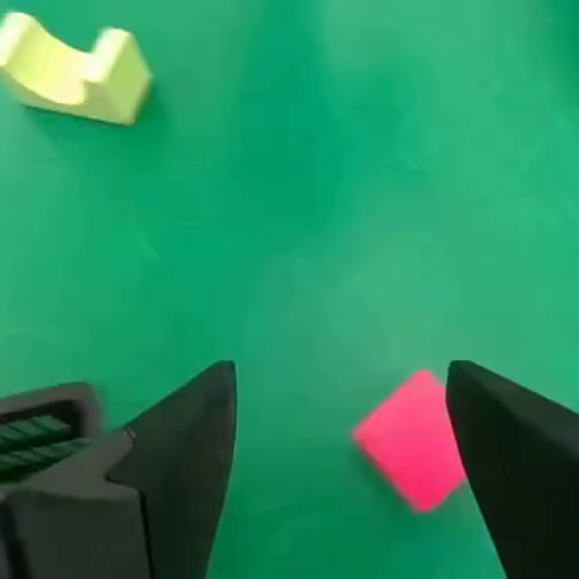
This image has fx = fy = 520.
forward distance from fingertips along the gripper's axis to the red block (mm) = 22
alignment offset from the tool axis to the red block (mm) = right: 22 / down: 31
